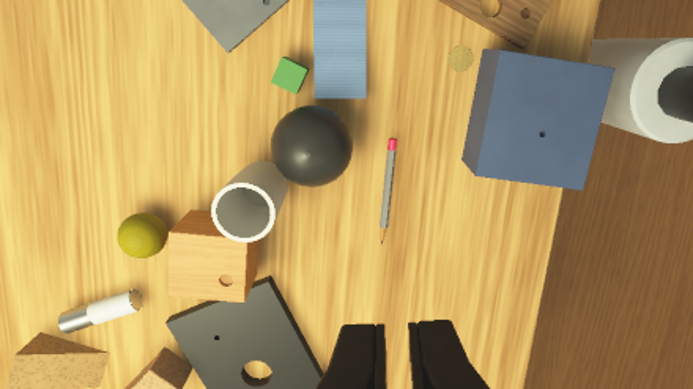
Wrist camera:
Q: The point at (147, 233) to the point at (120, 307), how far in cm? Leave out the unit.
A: 8.7
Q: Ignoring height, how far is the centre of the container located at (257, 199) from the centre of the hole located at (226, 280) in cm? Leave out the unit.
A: 7.1
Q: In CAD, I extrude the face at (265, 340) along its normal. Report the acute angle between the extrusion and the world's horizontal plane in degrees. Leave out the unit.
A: 90
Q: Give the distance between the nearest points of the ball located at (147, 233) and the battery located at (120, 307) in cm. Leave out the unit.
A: 4.2
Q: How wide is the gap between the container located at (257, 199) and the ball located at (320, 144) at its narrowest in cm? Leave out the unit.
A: 0.7
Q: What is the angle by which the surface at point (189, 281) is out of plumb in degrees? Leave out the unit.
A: 90
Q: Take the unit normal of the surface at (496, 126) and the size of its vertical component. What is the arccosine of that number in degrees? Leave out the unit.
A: 0
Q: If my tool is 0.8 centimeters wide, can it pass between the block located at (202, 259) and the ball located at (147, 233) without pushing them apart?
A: Yes
